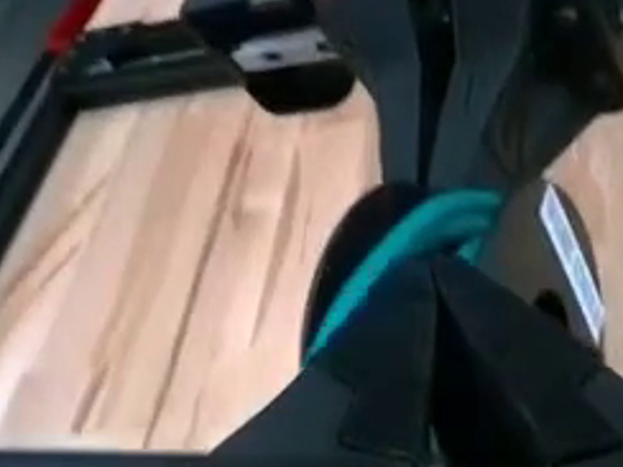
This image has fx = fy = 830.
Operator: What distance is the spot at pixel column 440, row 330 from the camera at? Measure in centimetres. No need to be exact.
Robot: It's about 9 centimetres away.
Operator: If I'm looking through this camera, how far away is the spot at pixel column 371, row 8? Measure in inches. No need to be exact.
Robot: Estimated at 8 inches.
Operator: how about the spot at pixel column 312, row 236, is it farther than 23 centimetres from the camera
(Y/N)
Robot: Y.
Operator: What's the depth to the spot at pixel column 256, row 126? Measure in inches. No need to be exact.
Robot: Looks like 21 inches.
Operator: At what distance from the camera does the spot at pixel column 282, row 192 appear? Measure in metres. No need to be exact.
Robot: 0.49 metres.
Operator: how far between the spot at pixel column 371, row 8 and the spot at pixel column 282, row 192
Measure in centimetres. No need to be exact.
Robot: 28 centimetres
